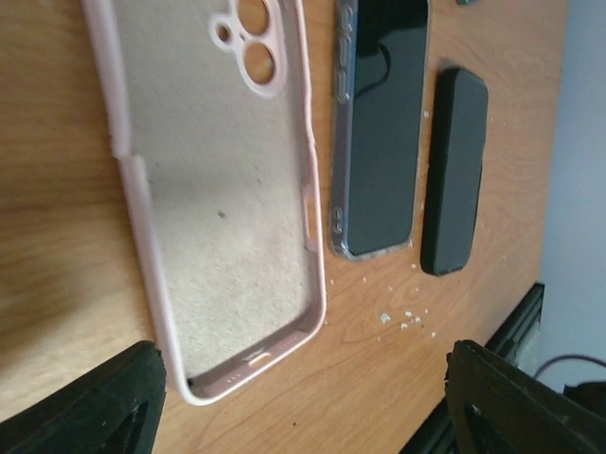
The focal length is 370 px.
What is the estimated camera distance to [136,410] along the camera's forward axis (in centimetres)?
8.2

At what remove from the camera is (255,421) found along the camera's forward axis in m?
0.167

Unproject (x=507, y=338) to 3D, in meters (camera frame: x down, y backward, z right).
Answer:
(0.152, -0.508, 0.288)

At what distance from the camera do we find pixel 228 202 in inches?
5.55

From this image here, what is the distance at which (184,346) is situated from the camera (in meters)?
0.134

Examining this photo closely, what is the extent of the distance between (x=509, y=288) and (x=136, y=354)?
0.522m

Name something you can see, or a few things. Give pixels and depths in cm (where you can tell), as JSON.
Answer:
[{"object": "pink phone case", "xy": [218, 189], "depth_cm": 13.7}, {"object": "clear-cased phone", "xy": [379, 132]}]

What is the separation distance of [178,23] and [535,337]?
75.4cm

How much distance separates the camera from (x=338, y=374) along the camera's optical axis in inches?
8.33

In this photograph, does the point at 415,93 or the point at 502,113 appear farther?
the point at 502,113

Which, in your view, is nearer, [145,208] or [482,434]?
[482,434]

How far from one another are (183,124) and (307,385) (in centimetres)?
14.1

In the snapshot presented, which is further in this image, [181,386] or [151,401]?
[181,386]

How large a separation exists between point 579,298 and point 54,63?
781 millimetres

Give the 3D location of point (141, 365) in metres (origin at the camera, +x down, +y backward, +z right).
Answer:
(0.031, -0.084, -0.036)

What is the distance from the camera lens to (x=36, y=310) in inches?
3.90

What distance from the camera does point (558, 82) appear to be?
0.559 meters

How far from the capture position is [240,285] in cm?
15.0
